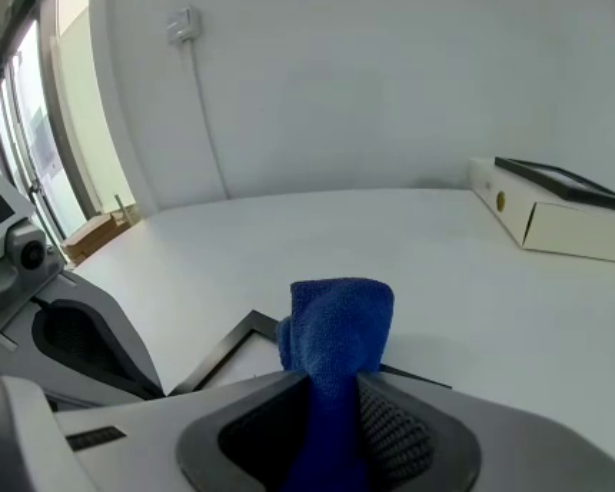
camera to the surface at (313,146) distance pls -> It's about 50.3 centimetres away.
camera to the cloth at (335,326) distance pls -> It's about 10.7 centimetres away.
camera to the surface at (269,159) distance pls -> It's about 54.1 centimetres away.
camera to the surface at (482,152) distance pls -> It's about 42.1 centimetres away.
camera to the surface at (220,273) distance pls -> It's about 25.6 centimetres away.
